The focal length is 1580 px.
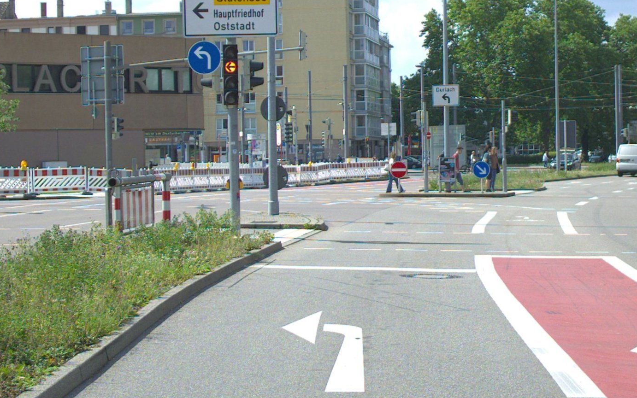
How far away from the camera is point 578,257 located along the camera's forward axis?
23507 mm

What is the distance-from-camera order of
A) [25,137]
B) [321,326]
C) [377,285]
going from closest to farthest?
1. [321,326]
2. [377,285]
3. [25,137]

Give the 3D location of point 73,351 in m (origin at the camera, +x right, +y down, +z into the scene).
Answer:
(-1.68, 1.04, 10.84)

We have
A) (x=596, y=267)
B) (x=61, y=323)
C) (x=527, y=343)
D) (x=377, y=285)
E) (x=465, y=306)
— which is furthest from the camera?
(x=596, y=267)

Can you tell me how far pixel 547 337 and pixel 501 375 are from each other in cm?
225

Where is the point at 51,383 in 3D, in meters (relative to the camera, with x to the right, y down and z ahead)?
(-1.60, 1.10, 9.50)

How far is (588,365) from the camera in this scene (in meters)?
11.4

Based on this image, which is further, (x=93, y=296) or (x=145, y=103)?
(x=145, y=103)

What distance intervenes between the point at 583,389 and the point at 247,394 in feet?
7.19

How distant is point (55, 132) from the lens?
76.5 m

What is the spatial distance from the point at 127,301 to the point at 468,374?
12.1ft

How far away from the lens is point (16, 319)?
1105 centimetres

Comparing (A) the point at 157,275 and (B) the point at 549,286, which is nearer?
(A) the point at 157,275

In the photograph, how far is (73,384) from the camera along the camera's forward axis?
9554mm

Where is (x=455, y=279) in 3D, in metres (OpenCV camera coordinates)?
(1.68, 0.99, 19.39)

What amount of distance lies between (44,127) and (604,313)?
63.0m

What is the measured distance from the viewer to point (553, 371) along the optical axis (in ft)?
36.5

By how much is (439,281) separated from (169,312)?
5.72 meters

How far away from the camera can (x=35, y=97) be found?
75799 mm

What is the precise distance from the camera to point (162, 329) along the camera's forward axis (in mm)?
13325

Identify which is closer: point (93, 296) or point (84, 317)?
point (84, 317)

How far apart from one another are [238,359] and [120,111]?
53060 mm

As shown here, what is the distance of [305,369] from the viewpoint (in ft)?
36.1
